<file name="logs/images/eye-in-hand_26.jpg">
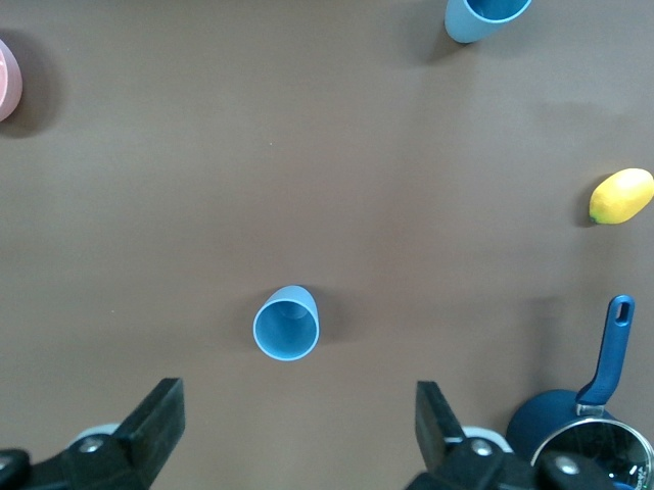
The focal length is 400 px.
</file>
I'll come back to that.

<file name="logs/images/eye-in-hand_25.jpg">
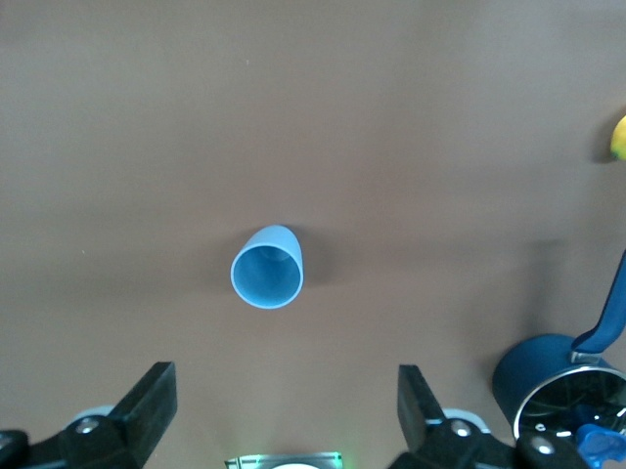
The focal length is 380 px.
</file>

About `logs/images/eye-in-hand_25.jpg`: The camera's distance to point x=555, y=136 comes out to 45.4 cm.
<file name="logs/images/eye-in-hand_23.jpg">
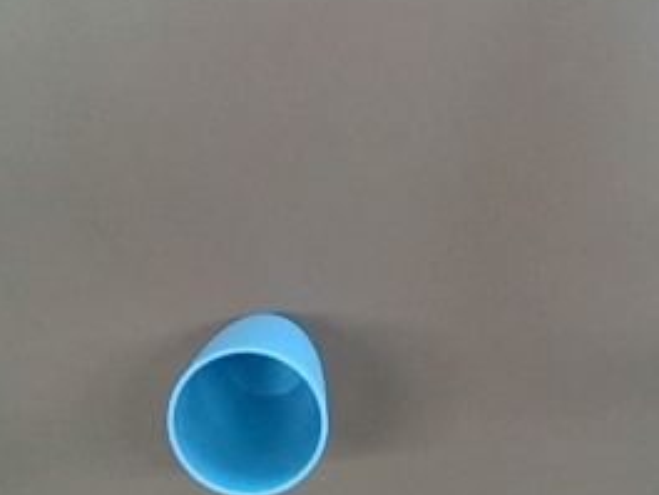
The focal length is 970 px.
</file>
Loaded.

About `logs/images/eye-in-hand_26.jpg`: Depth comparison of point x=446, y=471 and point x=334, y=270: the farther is point x=334, y=270.
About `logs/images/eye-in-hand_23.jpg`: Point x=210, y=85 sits 54.0 cm from the camera.
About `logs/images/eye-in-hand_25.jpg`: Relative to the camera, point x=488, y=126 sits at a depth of 45.0 cm.
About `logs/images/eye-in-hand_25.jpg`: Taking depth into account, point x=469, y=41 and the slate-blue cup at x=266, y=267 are 35.7 cm apart.
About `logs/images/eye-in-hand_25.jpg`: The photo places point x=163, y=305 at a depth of 53.6 cm.
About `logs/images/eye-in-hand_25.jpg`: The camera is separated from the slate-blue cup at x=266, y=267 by 49.1 cm.
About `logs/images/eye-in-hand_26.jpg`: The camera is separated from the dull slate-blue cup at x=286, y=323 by 55.3 cm.
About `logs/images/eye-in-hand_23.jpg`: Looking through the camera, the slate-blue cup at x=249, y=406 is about 55.9 cm away.
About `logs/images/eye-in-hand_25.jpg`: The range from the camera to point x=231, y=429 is 61.4 cm.
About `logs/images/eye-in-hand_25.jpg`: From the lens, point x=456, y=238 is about 49.9 cm away.
